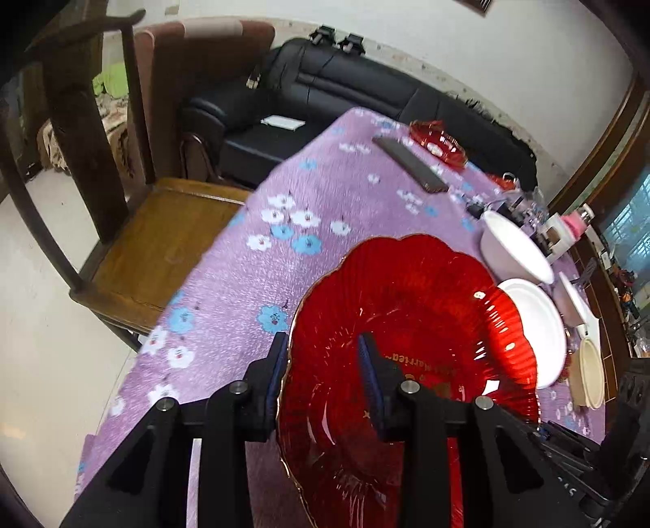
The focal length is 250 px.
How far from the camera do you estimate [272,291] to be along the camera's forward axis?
0.603 ft

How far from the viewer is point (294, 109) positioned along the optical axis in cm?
115.2

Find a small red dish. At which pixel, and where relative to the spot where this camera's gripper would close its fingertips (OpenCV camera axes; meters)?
(439, 142), offset (0.295, -0.372, 0.398)

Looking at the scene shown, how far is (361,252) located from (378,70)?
1.422 metres

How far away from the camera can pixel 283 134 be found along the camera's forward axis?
1.030m

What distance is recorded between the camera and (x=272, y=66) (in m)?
1.027

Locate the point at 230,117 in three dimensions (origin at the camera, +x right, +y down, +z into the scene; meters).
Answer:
(-0.407, -0.679, 0.872)

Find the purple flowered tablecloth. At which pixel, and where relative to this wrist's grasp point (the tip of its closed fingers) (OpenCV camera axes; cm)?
(252,267), offset (-5.6, -4.0, 5.9)

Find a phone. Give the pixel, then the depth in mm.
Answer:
[410,162], 404 mm

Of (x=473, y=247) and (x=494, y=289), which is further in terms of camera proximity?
(x=473, y=247)

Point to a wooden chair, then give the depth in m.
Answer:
(162,235), 0.484 m

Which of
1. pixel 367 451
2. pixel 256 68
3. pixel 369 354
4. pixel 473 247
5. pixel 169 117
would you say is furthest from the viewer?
pixel 256 68

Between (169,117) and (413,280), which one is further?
(169,117)

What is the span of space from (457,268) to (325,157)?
23.3 centimetres

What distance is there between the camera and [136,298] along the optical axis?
39.2 cm

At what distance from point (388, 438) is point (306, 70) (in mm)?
1525

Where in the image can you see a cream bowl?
[588,373]

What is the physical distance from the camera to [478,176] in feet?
1.676

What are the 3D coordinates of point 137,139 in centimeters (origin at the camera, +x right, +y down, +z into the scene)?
(-47.5, -34.1, 43.0)

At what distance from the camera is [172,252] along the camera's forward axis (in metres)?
0.473

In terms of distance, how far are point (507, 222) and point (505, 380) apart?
11.52 inches

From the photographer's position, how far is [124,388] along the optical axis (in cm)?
11.2
